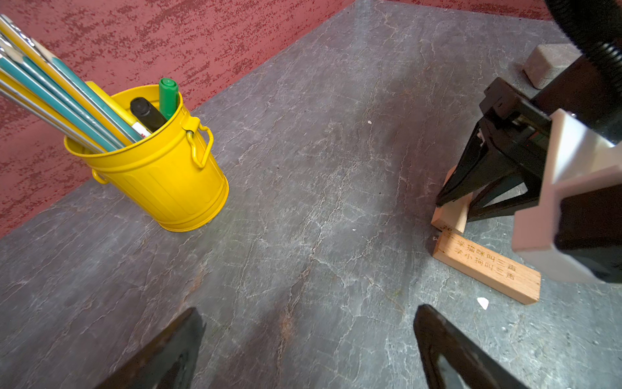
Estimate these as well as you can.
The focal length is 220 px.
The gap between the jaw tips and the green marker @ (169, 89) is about 20.2cm.
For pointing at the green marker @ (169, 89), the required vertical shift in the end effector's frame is up.
